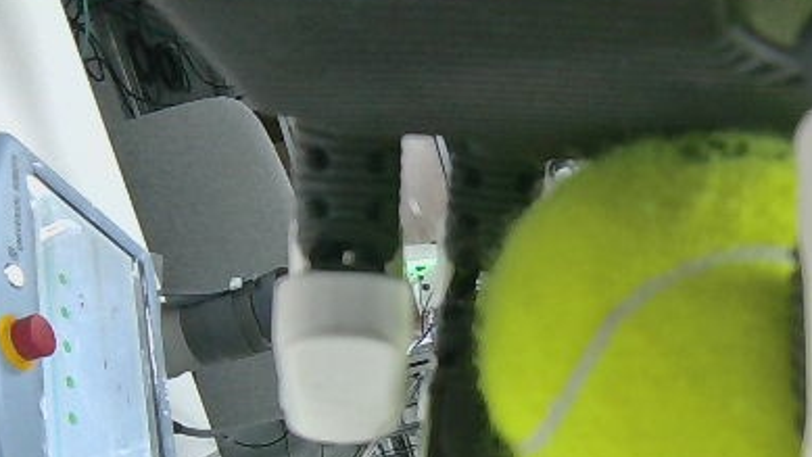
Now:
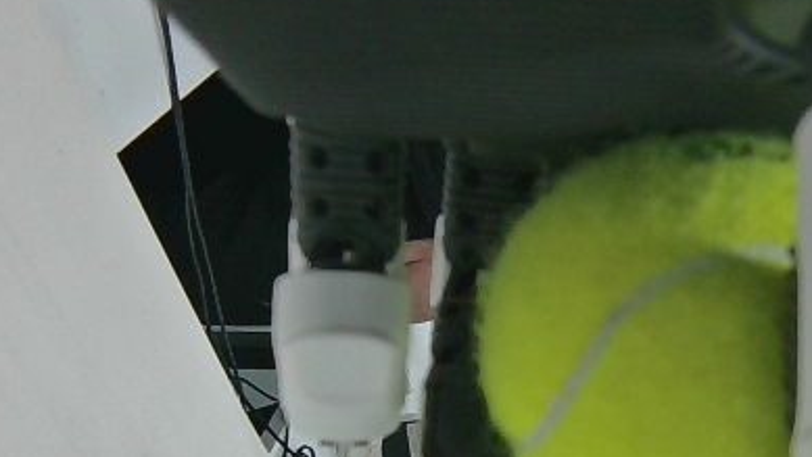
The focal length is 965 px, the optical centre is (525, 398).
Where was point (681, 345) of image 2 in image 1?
moved
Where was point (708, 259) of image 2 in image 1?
moved
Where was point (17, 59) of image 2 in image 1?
out of view
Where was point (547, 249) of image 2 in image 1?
moved
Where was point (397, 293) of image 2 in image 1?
moved
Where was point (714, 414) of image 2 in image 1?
moved
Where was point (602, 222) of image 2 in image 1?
moved
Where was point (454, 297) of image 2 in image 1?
on the gripper
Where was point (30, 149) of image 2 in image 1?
out of view
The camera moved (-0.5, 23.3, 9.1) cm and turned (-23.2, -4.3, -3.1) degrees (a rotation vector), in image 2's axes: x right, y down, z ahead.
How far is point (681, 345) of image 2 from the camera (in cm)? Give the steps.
Same point in image 1: it moved, so can't triangulate
Estimated depth ≈ 10.5 cm
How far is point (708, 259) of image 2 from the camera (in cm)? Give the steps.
Same point in image 1: it moved, so can't triangulate
Estimated depth ≈ 10.4 cm
